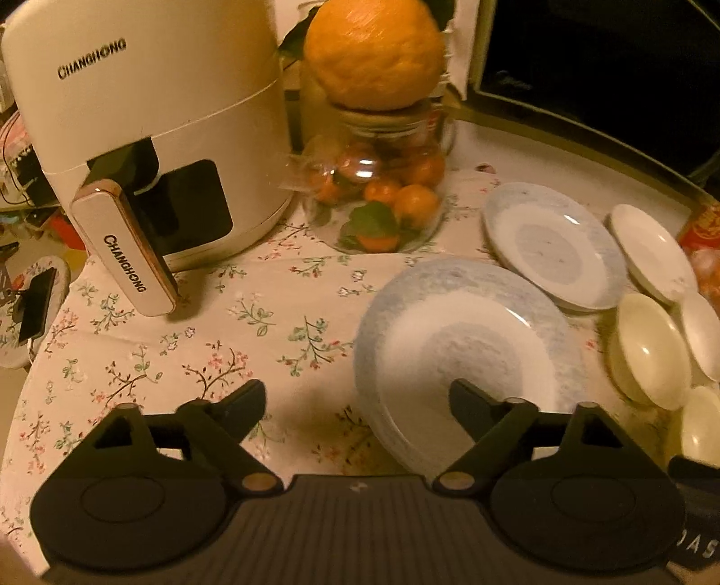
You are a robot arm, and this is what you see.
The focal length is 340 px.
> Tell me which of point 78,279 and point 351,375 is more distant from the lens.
point 78,279
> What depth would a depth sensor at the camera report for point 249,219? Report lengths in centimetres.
27.5 cm
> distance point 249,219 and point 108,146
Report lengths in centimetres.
14.0 cm
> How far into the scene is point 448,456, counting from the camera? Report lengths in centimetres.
20.6 cm
